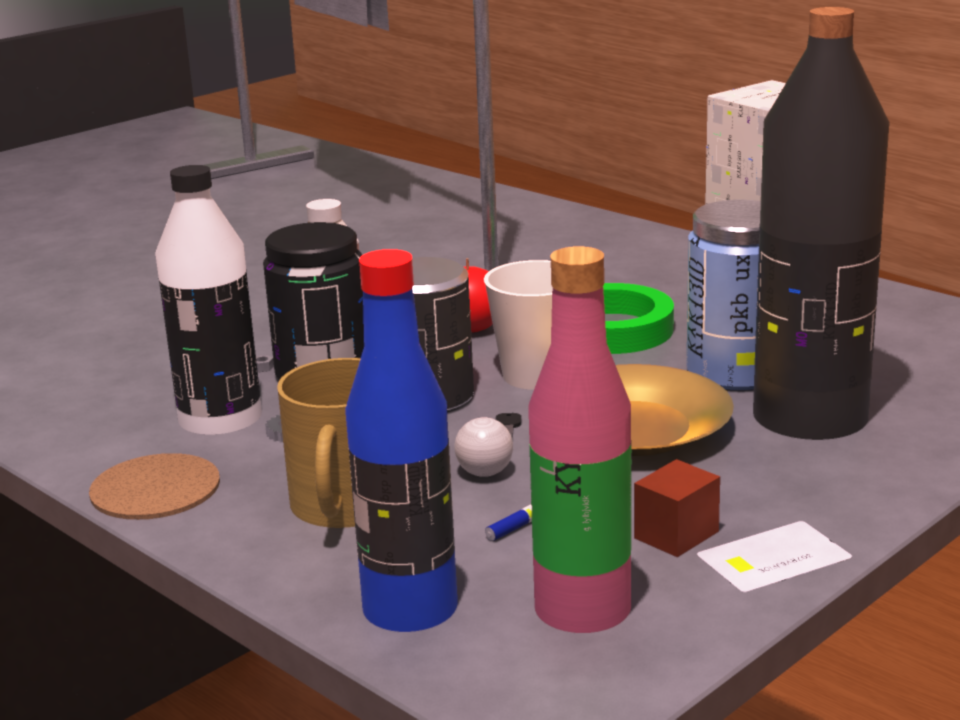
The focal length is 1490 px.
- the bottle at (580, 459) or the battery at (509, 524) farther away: battery
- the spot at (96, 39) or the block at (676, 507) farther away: spot at (96, 39)
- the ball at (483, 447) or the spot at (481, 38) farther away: spot at (481, 38)
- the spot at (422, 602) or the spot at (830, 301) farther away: spot at (830, 301)
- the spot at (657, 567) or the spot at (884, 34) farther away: spot at (884, 34)
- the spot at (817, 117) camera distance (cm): 103
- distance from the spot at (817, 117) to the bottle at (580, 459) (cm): 34
